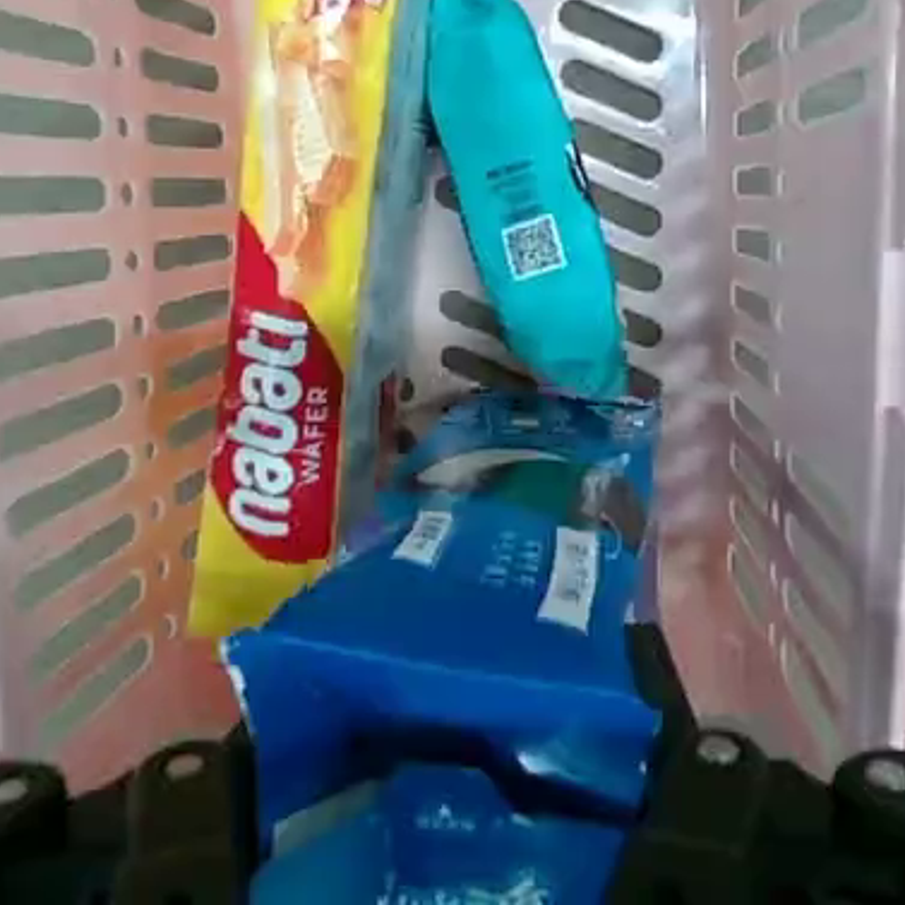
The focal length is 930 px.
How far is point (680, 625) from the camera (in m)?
0.298
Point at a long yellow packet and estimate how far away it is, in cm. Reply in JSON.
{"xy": [318, 284], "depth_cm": 21.1}
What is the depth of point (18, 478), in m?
0.195
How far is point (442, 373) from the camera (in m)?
0.312
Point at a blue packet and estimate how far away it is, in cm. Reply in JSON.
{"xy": [469, 675], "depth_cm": 12.1}
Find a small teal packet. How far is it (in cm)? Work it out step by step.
Position in the image: (517, 212)
Edge pixels: (456, 198), (579, 160)
Apparent size = √((579 − 456)² + (198 − 160)²) = 129 px
True size ≈ 3.6 cm
Distance from the camera = focal length × true size ÷ apparent size = 930 × 3.6 ÷ 129 = 26.0 cm
